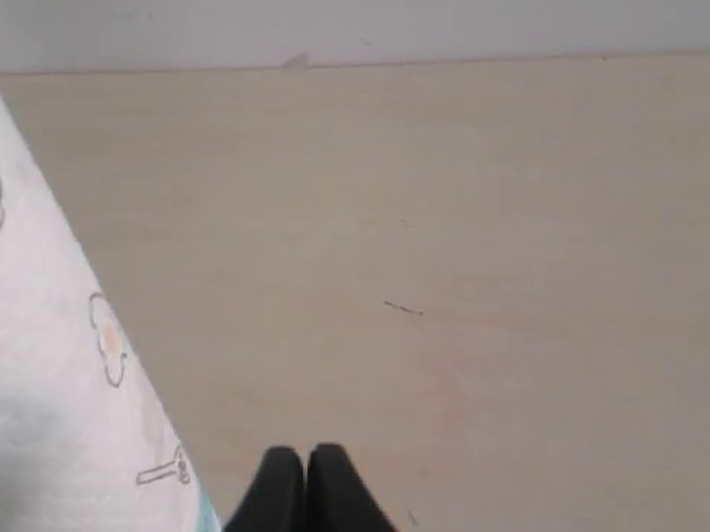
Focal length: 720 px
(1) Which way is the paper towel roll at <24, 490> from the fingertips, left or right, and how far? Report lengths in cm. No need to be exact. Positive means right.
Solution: -6
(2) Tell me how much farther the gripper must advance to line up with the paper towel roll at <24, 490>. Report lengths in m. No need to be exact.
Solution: 0.04
